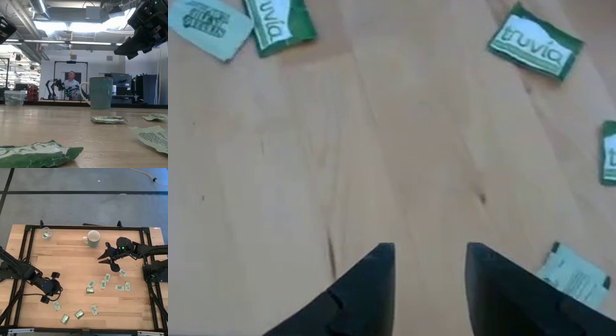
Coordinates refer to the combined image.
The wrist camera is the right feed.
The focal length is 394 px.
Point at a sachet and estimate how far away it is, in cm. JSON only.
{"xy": [574, 272], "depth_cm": 20.8}
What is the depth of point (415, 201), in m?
0.22
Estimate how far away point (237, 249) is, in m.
0.21
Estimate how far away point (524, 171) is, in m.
0.23
